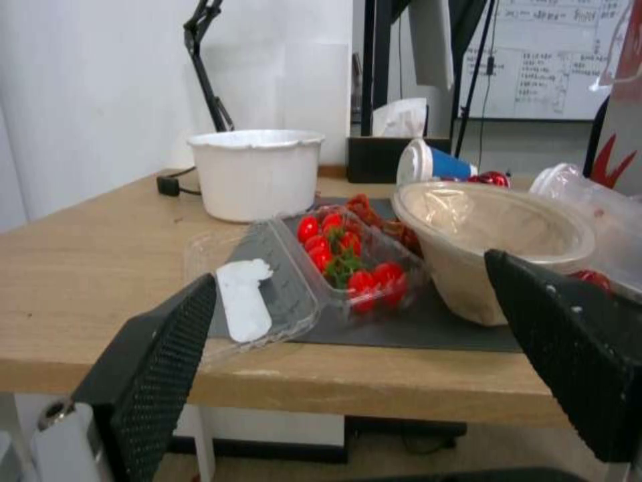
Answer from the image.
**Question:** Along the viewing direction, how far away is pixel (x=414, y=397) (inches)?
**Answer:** Approximately 8.8 inches.

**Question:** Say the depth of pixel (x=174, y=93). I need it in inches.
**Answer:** Approximately 32.9 inches.

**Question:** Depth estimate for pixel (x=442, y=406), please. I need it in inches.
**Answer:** Approximately 8.8 inches.

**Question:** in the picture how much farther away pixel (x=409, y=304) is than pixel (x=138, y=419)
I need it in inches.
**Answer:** Approximately 8.7 inches.

